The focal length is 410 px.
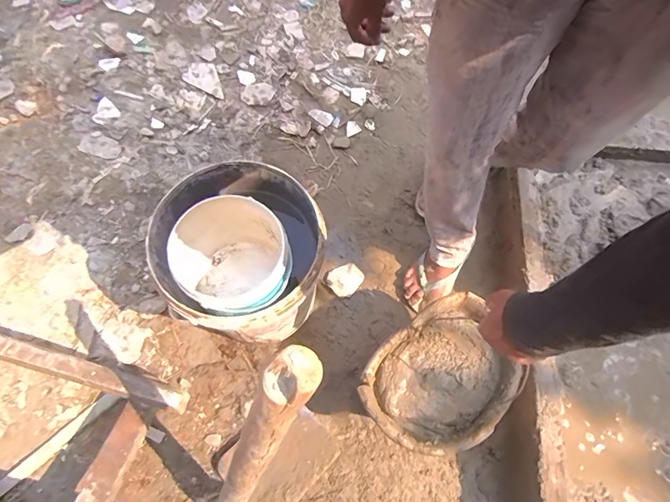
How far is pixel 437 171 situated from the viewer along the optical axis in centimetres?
70.4

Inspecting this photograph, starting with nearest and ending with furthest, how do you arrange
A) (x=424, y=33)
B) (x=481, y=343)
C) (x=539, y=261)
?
1. (x=481, y=343)
2. (x=539, y=261)
3. (x=424, y=33)

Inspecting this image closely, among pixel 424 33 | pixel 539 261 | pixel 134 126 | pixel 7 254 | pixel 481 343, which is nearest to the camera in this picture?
pixel 481 343

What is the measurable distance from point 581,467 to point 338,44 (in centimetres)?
134.0

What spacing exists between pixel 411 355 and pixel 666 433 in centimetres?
60.9

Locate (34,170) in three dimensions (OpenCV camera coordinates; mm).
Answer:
(-844, -225, 1148)

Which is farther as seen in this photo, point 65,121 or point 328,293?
point 65,121

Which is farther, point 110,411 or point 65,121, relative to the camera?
point 65,121

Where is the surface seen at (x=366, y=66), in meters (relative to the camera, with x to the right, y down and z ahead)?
(0.103, -0.603, 1.335)

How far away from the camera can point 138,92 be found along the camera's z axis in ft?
4.159

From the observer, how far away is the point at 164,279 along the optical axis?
0.694 m

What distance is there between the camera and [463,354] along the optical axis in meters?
0.813

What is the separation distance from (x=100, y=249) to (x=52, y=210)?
193 millimetres

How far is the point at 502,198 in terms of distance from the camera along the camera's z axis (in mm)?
1067

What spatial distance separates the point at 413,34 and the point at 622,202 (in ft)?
2.713

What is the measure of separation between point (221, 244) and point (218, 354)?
32.3 cm

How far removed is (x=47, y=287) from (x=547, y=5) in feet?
3.873

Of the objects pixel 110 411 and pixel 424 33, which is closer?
pixel 110 411

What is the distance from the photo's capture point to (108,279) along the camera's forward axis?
104.8cm

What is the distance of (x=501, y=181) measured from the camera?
107.0 cm

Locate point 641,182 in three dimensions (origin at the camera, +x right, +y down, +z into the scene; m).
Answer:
(0.794, -0.178, 1.060)

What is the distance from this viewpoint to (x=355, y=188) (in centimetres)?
118.0

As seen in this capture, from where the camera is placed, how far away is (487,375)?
80.1 centimetres
